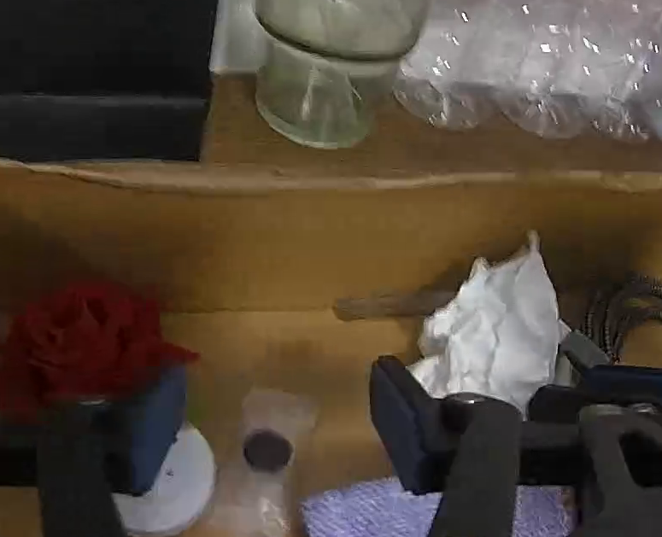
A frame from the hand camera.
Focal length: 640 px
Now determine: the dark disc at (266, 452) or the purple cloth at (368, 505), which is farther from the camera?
The dark disc.
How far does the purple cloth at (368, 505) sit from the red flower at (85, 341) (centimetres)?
8.7 centimetres.
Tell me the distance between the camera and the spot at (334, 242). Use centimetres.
20.1 centimetres.
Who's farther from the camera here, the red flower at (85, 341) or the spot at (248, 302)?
The spot at (248, 302).
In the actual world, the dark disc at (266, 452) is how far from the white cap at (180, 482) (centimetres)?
2.8 centimetres.
